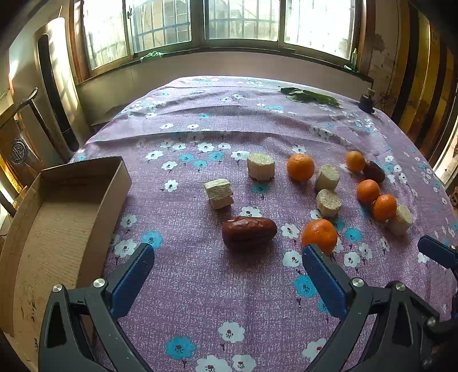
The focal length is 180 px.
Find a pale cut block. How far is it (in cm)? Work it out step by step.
Position in the image: (219, 193)
Opposite edges: (215, 180), (225, 206)
Span in pixels = sqrt((225 - 215)**2 + (206 - 180)**2) = 28 px
Real span ~ 2.7 cm
Distance from the camera = focal length * real span / span in pixels = 180 * 2.7 / 28 = 17.4 cm
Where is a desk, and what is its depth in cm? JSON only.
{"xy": [258, 300], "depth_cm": 12.1}
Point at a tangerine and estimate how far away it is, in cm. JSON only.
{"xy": [319, 235], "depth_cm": 13.1}
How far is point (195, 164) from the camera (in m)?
0.23
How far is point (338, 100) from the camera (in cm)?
47.1
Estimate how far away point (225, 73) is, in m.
1.06
